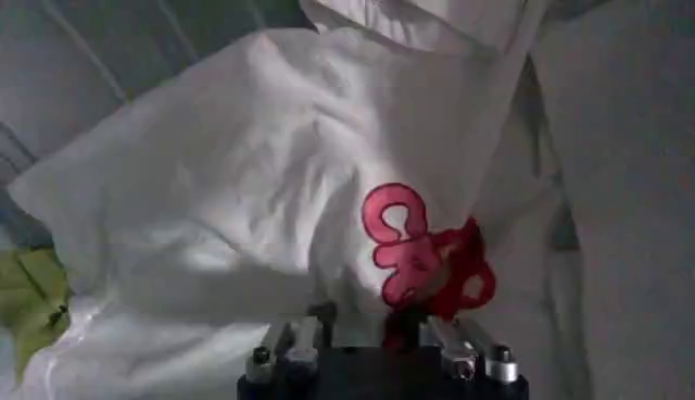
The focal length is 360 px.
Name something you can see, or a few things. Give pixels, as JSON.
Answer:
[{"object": "clothes", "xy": [239, 205]}]

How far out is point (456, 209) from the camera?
0.290 meters

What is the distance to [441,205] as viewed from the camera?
29.1 centimetres
